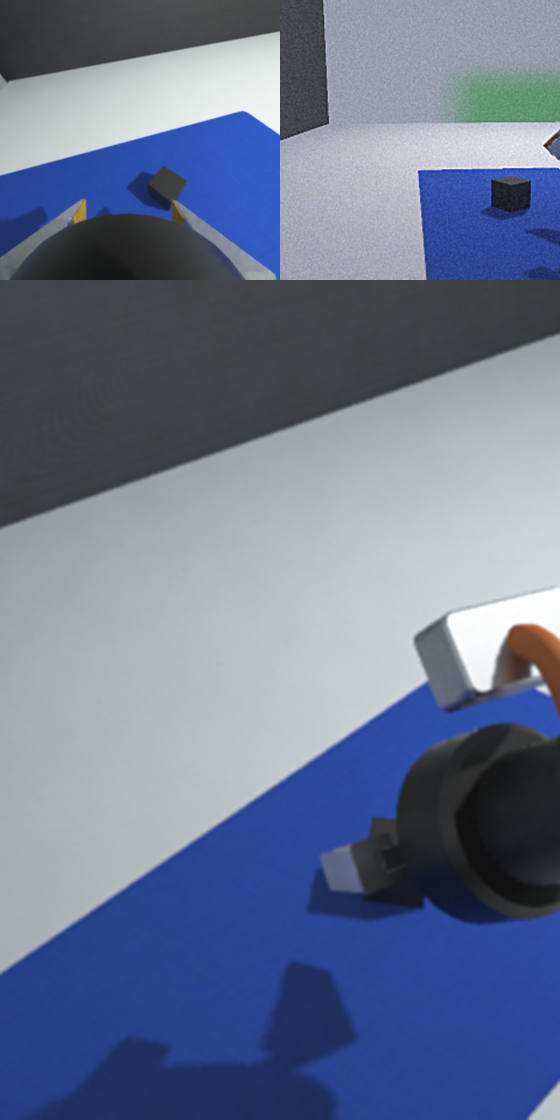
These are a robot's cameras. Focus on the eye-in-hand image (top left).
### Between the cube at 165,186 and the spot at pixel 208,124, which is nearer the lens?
cube at 165,186

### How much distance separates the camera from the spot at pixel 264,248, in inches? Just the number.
6.0

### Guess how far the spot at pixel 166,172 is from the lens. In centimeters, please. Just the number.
17.6

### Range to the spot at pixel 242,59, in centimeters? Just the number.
45.9

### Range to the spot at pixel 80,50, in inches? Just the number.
18.8

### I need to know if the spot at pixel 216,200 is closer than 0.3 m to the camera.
yes

